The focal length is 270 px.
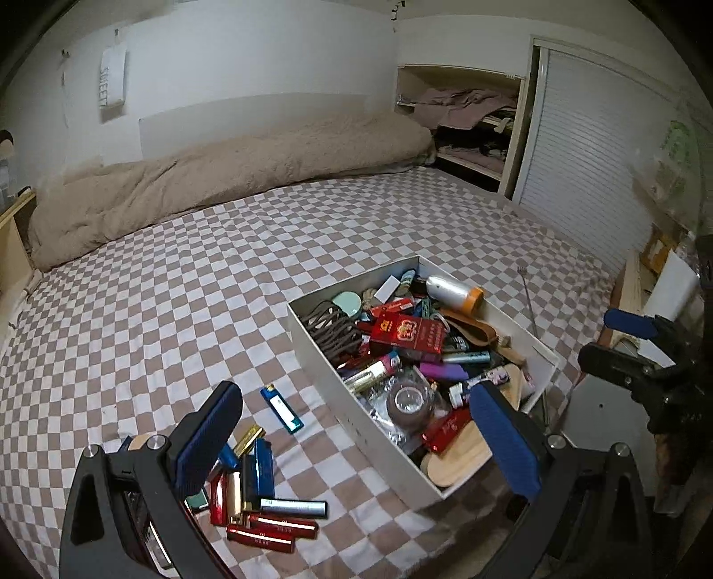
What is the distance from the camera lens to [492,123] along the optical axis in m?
0.923

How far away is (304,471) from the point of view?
0.295 m

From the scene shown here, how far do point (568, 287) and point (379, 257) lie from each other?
0.546 m

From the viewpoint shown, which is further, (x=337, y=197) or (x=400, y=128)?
(x=400, y=128)

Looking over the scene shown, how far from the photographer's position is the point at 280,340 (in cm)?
45.5

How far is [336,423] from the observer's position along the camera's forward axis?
35.1cm

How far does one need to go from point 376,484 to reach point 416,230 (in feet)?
2.249

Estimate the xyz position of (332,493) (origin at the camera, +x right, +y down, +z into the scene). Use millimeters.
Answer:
(-25, 226, 273)

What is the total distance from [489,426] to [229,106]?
1.381m

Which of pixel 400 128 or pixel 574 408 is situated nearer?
pixel 574 408

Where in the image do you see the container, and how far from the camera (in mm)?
(357, 414), 272 mm

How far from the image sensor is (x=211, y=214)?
2.726 ft

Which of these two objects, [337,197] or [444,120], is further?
[444,120]

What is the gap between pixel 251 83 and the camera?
2.857 feet

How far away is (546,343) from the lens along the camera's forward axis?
0.450 m

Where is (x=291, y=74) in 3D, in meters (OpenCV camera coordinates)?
(-0.300, -1.111, 0.936)

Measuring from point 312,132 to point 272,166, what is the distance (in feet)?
0.900

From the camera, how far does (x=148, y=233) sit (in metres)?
0.733
